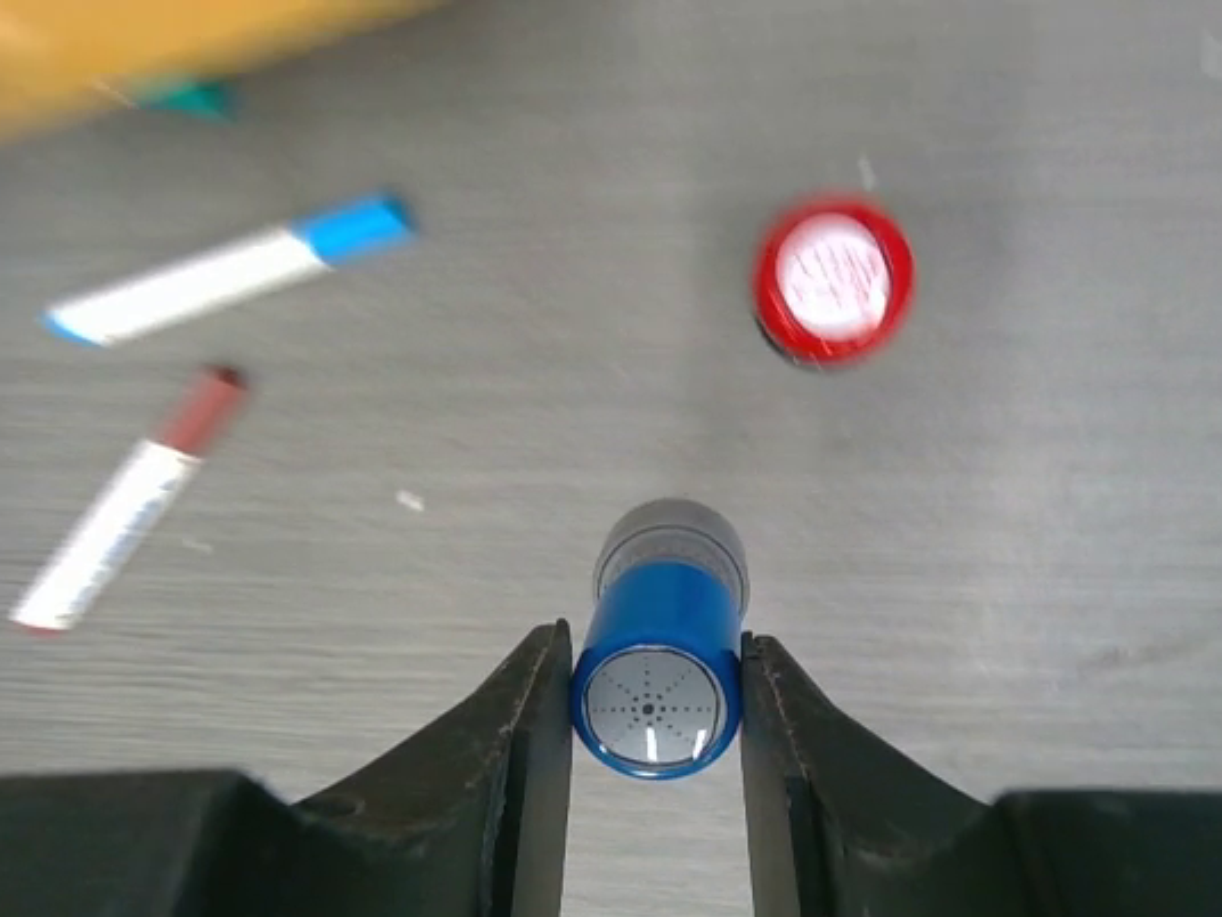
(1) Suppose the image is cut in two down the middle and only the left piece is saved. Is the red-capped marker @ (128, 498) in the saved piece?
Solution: yes
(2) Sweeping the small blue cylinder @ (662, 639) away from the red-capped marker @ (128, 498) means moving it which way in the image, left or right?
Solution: right
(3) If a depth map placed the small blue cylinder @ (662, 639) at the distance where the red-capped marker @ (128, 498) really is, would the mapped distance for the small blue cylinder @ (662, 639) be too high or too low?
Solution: too high
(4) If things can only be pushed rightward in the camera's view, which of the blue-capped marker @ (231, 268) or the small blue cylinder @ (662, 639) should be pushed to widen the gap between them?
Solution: the small blue cylinder
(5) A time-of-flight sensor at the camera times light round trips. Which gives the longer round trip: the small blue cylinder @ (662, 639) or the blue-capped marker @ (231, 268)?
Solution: the blue-capped marker
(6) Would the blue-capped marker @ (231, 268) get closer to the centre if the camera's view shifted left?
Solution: yes
